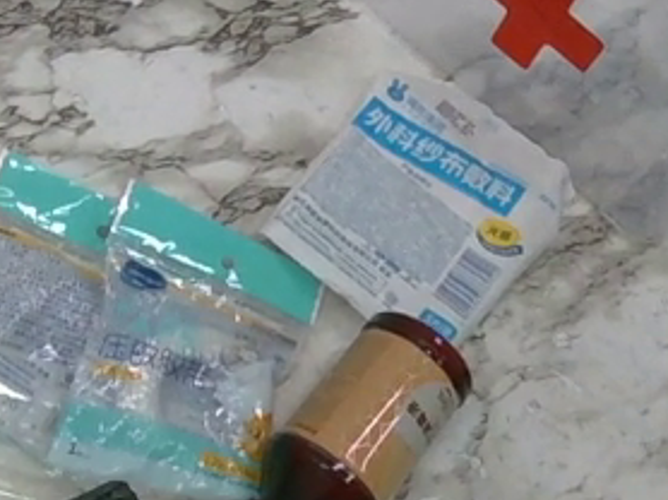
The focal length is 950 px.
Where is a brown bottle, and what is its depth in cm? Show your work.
Location: (349, 448)
Opposite edges: (294, 419), (394, 495)
Size in pixels = sqrt((394 - 294)**2 + (495 - 419)**2) = 126 px
True size ~ 4.0 cm
Distance from the camera = focal length * true size / size in pixels = 950 * 4.0 / 126 = 30.2 cm
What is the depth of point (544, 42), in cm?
35.7
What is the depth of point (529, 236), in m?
0.376
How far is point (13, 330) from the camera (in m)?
0.293
